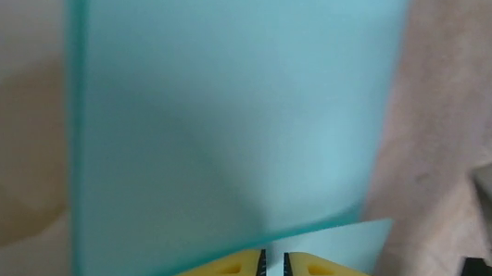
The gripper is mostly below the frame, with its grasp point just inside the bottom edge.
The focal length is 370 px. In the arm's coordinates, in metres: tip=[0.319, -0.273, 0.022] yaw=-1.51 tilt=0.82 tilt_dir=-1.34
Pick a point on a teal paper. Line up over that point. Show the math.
Teal paper: at (234, 35)
Where the gripper would land: (252, 253)
Gap right in the image ≈ -0.003 m
Gap up in the image ≈ 0.058 m
Image right, in the arm's axes = (cos(yaw), sin(yaw)) = (cos(-1.51), sin(-1.51)) = (0.061, -0.998)
Image up, in the arm's axes = (-sin(yaw), cos(yaw)) = (0.998, 0.061)
Move = gap right * image right + gap up * image up = -0.003 * (0.061, -0.998) + 0.058 * (0.998, 0.061) = (0.058, 0.007) m
Goal = tip + move = (0.319, -0.273) + (0.058, 0.007) = (0.377, -0.266) m
Distance to move = sqrt(0.058^2 + 0.007^2) = 0.058 m
Lined up before moving (within 0.02 m)? 0.058 >= 0.02, so no
